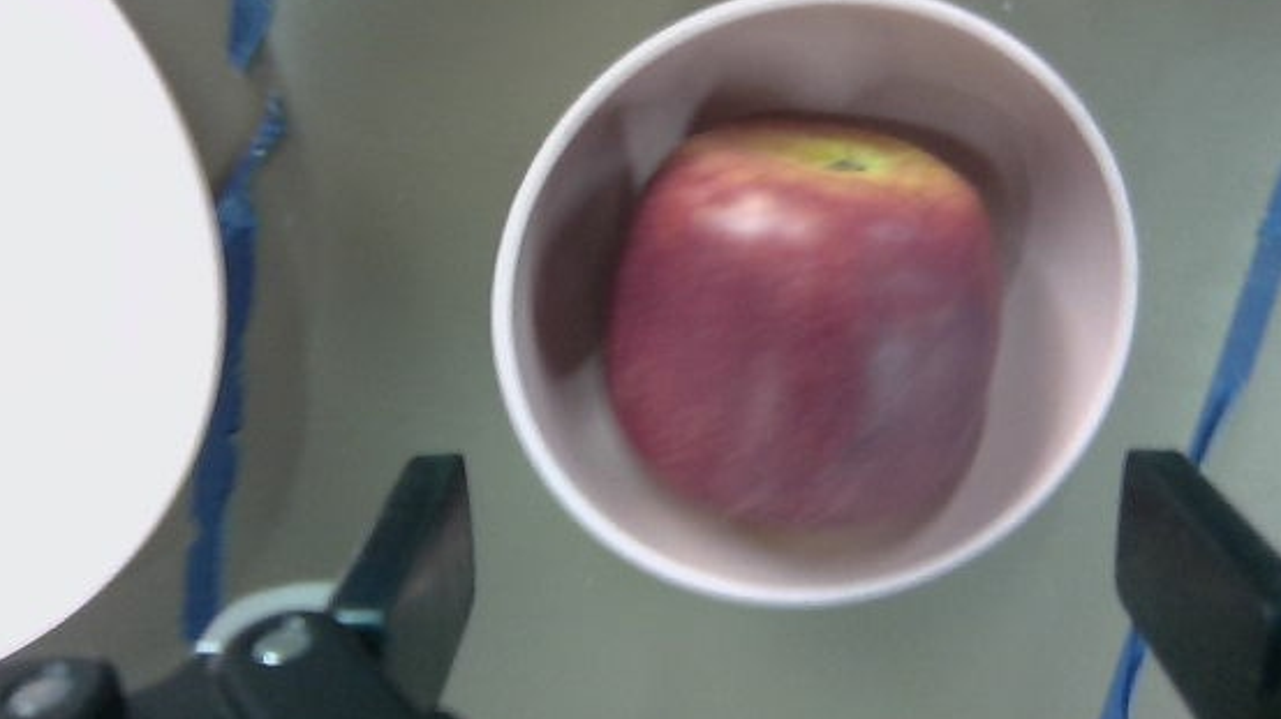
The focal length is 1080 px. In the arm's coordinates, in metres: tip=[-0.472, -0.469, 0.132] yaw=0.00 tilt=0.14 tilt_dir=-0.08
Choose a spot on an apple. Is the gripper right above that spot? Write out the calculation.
Apple: pixel (803, 317)
Going straight down, the gripper lands at: (759, 409)
Offset right in the picture ≈ 0.007 m
Offset up in the picture ≈ 0.017 m
Picture right, in the arm's axes = (cos(yaw), sin(yaw)) = (cos(0.00), sin(0.00)) = (1.000, 0.000)
Picture up, in the arm's axes = (-sin(yaw), cos(yaw)) = (0.000, 1.000)
Move = offset right × picture right + offset up × picture up = 0.007 × (1.000, 0.000) + 0.017 × (0.000, 1.000) = (0.007, 0.017) m
Target = tip + move = (-0.472, -0.469) + (0.007, 0.017) = (-0.465, -0.452) m
Length of the move = √(0.007² + 0.017²) = 0.018 m
Lined up (within 0.02 m)? 0.018 < 0.02, so yes
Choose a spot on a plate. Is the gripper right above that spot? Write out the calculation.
Plate: pixel (84, 225)
Going straight down, the gripper lands at: (759, 409)
Offset right in the picture ≈ -0.133 m
Offset up in the picture ≈ 0.025 m
Picture right, in the arm's axes = (cos(yaw), sin(yaw)) = (cos(0.00), sin(0.00)) = (1.000, 0.000)
Picture up, in the arm's axes = (-sin(yaw), cos(yaw)) = (0.000, 1.000)
Move = offset right × picture right + offset up × picture up = -0.133 × (1.000, 0.000) + 0.025 × (0.000, 1.000) = (-0.133, 0.025) m
Target = tip + move = (-0.472, -0.469) + (-0.133, 0.025) = (-0.605, -0.444) m
Length of the move = √((-0.133)² + 0.025²) = 0.135 m
Lined up (within 0.02 m)? 0.135 ≥ 0.02, so no
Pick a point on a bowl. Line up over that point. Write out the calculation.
Bowl: pixel (861, 52)
Going straight down, the gripper lands at: (759, 409)
Offset right in the picture ≈ 0.028 m
Offset up in the picture ≈ 0.058 m
Picture right, in the arm's axes = (cos(yaw), sin(yaw)) = (cos(0.00), sin(0.00)) = (1.000, 0.000)
Picture up, in the arm's axes = (-sin(yaw), cos(yaw)) = (0.000, 1.000)
Move = offset right × picture right + offset up × picture up = 0.028 × (1.000, 0.000) + 0.058 × (0.000, 1.000) = (0.028, 0.058) m
Target = tip + move = (-0.472, -0.469) + (0.028, 0.058) = (-0.444, -0.411) m
Length of the move = √(0.028² + 0.058²) = 0.064 m
Lined up before the move (within 0.02 m)? 0.064 ≥ 0.02, so no
